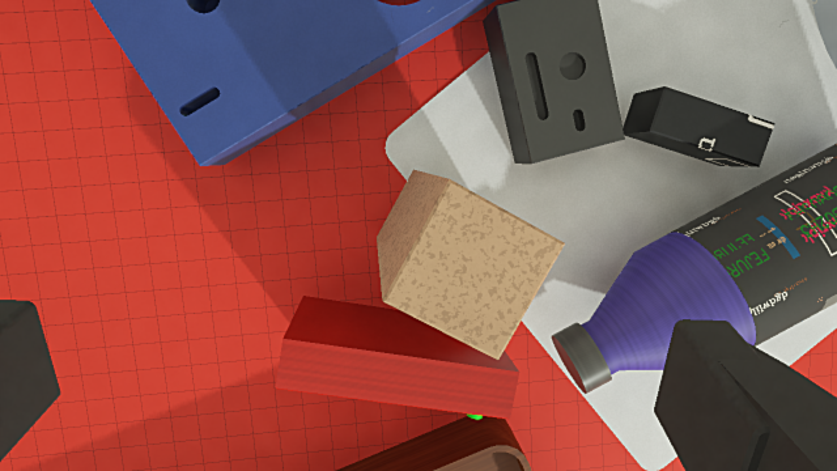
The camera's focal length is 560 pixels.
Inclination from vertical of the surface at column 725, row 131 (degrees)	90
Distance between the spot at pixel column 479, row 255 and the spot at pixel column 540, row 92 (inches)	5
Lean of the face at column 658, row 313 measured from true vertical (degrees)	51
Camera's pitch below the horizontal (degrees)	81
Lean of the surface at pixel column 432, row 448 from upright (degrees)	0
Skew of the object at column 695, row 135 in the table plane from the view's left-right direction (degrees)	17
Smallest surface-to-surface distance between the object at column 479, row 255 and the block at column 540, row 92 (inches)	1
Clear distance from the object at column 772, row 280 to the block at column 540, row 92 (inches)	2
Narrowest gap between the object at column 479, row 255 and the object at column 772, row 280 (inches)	2
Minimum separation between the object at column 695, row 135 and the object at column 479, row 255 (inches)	3
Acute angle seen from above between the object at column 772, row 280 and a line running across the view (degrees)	28
